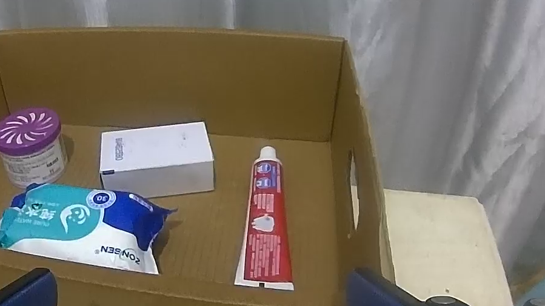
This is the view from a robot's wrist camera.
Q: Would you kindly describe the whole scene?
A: An open cardboard box holds a jar with a purple lid, a small white box, a blue and white packet of wipes and a red tube. A pale surface is visible to the right of the box, and a light grey curtain hangs behind. Dark gripper fingers show at the bottom edge of the photo.
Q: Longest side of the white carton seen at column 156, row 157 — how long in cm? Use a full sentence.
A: A ruler laid along the white carton seen at column 156, row 157 would read about 9.2 cm.
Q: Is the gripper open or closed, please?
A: It is open.
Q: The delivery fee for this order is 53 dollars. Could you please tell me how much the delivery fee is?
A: The delivery fee is 53 dollars.
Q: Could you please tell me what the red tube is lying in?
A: The red tube is lying in a cardboard box.
